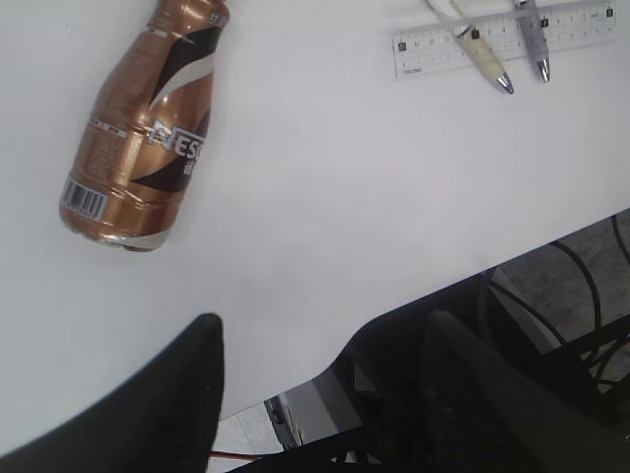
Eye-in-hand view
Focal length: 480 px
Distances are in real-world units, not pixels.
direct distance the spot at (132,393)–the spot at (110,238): 7.2 in
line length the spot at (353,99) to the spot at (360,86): 0.4 in
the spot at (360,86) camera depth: 12.5 in
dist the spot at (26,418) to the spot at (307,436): 19.7 in
